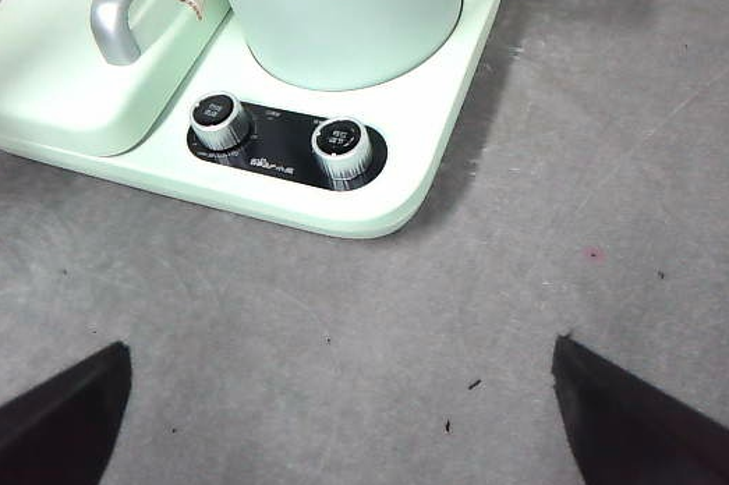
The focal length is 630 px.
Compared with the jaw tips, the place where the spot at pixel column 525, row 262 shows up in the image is higher.
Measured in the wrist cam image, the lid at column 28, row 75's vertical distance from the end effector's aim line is 0.3 cm up.
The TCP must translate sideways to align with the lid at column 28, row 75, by 21.0 cm left.
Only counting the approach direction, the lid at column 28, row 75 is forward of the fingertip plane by 32.3 cm.
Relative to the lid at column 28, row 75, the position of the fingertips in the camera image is lower.
